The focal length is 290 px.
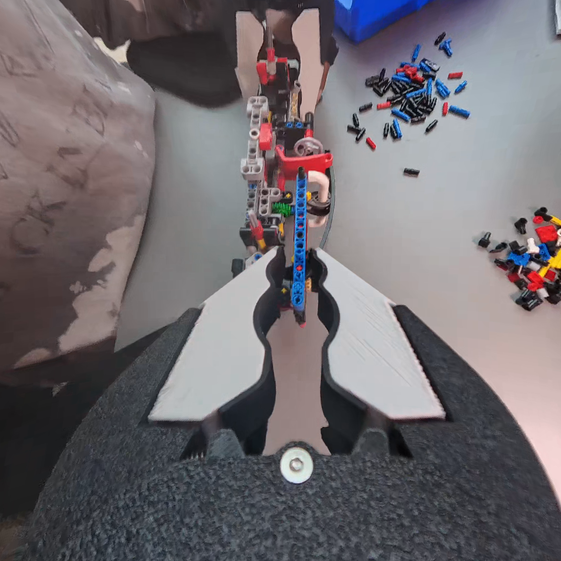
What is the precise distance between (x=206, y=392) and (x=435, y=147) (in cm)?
35.6

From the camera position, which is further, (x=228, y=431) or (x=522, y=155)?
(x=522, y=155)

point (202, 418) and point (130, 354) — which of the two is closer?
point (202, 418)

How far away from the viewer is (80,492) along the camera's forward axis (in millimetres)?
54

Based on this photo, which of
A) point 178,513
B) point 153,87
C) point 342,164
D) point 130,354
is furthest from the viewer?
point 153,87

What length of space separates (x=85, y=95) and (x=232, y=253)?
0.196 metres

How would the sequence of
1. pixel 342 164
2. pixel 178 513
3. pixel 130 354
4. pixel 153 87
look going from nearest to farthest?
pixel 178 513 < pixel 130 354 < pixel 342 164 < pixel 153 87

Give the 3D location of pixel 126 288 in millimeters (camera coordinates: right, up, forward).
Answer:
(-164, -8, 322)

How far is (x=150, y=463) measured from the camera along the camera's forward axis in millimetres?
57

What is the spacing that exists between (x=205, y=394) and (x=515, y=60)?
0.491 metres

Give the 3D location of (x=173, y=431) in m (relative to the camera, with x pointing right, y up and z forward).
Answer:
(-0.022, -0.032, 0.063)

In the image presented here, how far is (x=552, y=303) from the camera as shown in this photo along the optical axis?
25.2 centimetres

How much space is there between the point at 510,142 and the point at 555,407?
270mm

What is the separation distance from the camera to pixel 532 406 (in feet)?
0.767

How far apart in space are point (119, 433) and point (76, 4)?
49.0cm

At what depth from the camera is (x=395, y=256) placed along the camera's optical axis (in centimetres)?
28.7

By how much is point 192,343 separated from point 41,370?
0.354m

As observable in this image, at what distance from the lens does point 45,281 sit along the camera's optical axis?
0.882ft

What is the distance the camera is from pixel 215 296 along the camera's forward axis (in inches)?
4.01

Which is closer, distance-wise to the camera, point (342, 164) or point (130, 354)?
point (130, 354)

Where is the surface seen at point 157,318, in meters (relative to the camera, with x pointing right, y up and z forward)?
(-0.125, -0.038, 0.307)

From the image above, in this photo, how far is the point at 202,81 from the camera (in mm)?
367

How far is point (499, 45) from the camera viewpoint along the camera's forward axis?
13.21 inches
